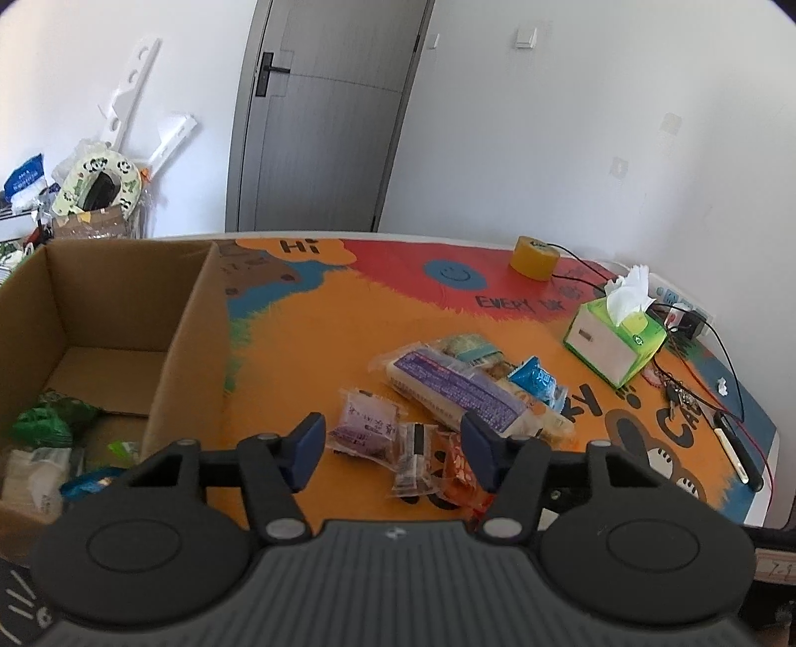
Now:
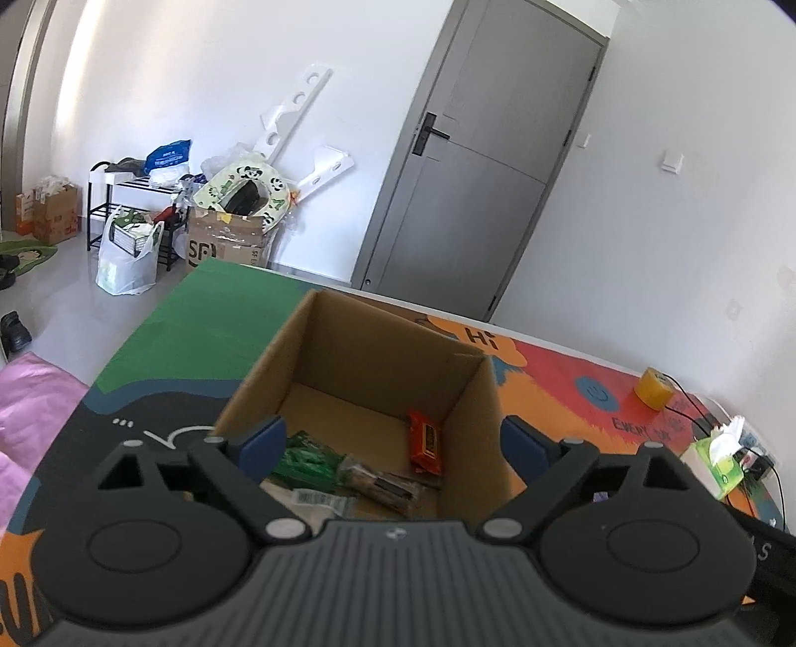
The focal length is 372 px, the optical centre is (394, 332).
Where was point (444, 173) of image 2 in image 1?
[292, 107]
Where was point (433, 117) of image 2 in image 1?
[270, 55]
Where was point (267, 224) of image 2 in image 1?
[126, 210]
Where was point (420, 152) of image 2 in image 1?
[263, 92]
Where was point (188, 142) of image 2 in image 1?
[39, 156]
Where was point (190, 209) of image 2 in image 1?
[53, 221]
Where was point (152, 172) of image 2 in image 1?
[13, 198]
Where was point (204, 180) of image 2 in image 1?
[58, 188]
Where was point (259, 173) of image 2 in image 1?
[104, 162]
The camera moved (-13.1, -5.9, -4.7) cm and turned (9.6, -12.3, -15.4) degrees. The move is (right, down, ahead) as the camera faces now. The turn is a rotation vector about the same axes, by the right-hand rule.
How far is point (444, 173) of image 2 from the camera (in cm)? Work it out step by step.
Match in image 1: (292, 107)
Lens distortion: too large to triangulate
Depth ≈ 176.4 cm
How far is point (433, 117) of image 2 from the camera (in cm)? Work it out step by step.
Match in image 1: (270, 55)
Lens distortion: too large to triangulate
Depth ≈ 160.4 cm
